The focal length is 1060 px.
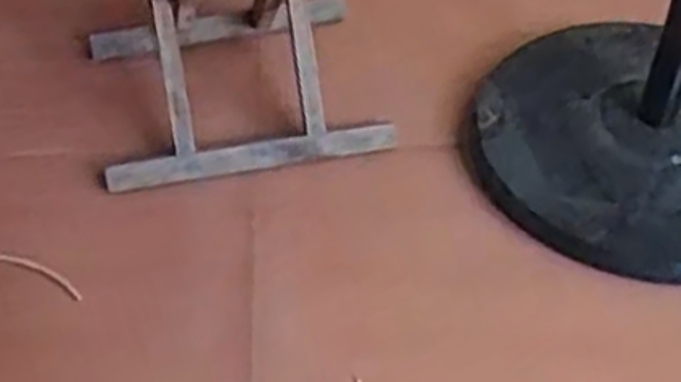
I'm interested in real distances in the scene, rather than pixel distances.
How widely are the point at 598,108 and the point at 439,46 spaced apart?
1.136 feet

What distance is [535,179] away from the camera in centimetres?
111.9

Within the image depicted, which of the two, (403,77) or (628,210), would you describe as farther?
(403,77)

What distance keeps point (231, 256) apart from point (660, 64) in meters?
0.472

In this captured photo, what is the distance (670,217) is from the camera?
108.8cm

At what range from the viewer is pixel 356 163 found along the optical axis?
1138 millimetres

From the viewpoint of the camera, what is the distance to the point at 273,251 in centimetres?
104.9

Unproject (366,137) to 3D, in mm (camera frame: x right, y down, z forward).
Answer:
(27, -58, 1153)

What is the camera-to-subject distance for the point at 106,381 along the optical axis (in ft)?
3.250

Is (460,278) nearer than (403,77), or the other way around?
(460,278)

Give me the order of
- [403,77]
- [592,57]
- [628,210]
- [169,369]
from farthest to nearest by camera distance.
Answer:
[403,77], [592,57], [628,210], [169,369]

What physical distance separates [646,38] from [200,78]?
506 millimetres

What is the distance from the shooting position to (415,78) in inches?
55.76

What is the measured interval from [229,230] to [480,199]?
0.260m

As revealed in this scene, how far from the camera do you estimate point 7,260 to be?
3.456 feet

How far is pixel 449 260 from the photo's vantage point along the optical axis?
3.460 ft

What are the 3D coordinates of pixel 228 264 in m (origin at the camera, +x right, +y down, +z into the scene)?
(-0.112, 0.072, 1.051)

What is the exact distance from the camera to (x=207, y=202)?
3.619ft

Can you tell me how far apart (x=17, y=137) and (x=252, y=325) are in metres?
0.374

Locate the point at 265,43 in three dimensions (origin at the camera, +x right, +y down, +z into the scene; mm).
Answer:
(-92, -181, 1286)

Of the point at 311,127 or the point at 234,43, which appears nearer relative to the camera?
the point at 311,127

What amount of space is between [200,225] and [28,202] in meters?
0.194

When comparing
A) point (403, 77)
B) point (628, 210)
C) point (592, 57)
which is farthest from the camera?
point (403, 77)
